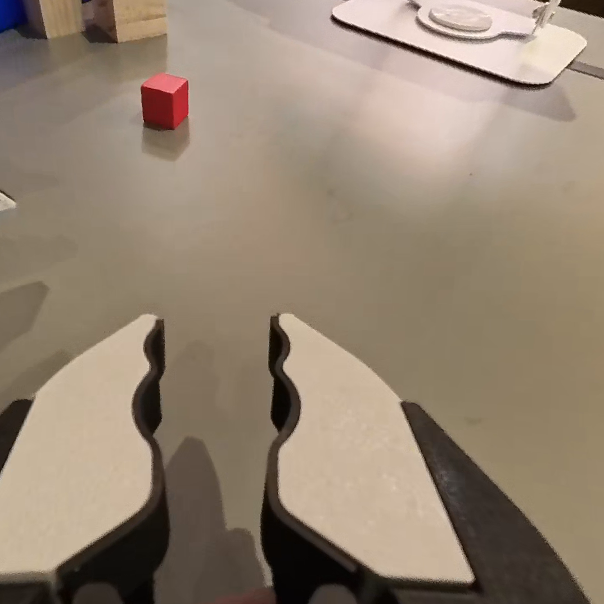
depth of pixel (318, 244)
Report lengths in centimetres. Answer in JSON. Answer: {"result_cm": 27.2}
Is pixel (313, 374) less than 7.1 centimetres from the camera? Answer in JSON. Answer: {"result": false}
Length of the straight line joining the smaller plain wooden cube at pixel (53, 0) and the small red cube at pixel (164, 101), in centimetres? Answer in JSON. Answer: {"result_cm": 18.2}
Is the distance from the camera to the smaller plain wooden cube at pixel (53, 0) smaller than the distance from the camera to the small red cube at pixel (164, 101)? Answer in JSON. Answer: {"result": false}
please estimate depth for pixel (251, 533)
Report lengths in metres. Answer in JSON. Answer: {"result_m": 0.155}
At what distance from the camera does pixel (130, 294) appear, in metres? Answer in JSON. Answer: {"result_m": 0.219}
